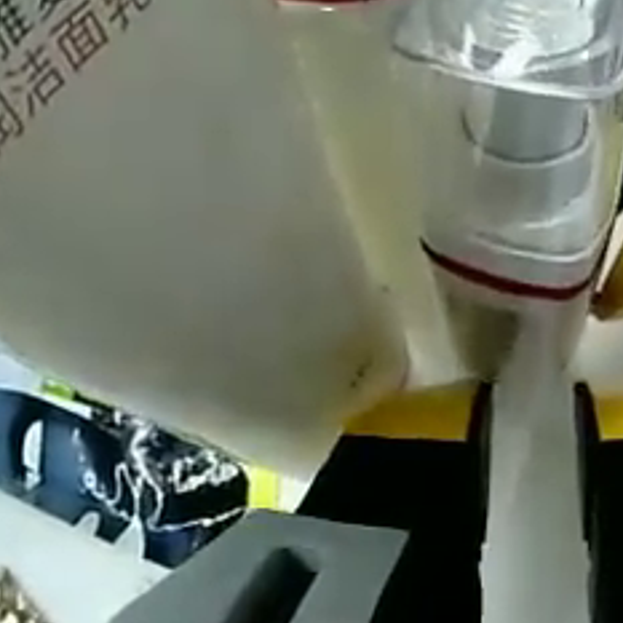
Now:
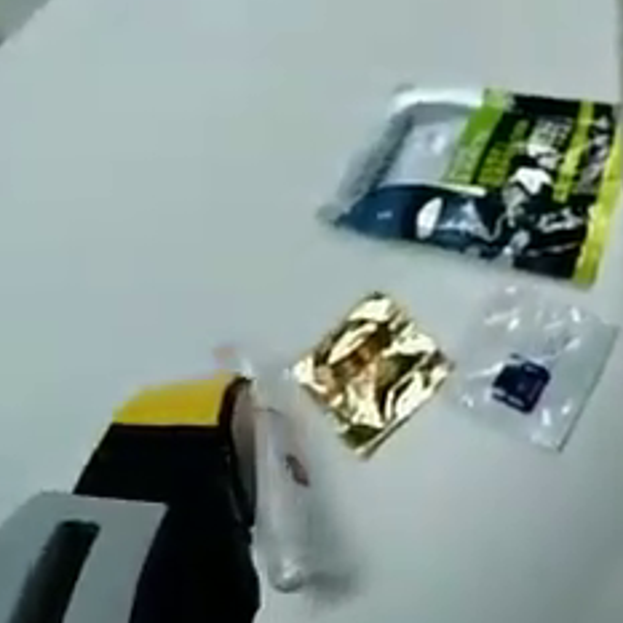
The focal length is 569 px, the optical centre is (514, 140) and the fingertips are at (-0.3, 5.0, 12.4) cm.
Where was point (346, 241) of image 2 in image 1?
out of view
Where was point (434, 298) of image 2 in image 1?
[63, 590]
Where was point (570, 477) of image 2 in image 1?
out of view
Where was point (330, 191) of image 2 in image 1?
out of view
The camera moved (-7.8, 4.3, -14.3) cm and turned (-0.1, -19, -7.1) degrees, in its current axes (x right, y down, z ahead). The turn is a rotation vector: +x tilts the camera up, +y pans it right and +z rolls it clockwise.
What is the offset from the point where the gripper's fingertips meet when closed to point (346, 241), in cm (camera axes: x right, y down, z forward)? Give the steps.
Match in image 1: out of view, so can't triangulate
Depth ≈ 30.2 cm
Right of the camera ≈ -9.3 cm
Down from the camera ≈ 5.6 cm
From the fingertips = (right, down, depth) - fingertips = (-9.3, 5.6, 30.2) - (-0.3, 5.0, 12.4) = (-9.0, 0.6, 17.8) cm
Would the fingertips close on that exact spot? no
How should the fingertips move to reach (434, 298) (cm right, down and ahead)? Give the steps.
Match in image 1: (63, 590)
Lens distortion: too large to triangulate
Depth ≈ 27.1 cm
Right of the camera ≈ -4.0 cm
Down from the camera ≈ 7.8 cm
From the fingertips = (right, down, depth) - fingertips = (-4.0, 7.8, 27.1) - (-0.3, 5.0, 12.4) = (-3.7, 2.8, 14.7) cm
Would the fingertips close on that exact spot? no
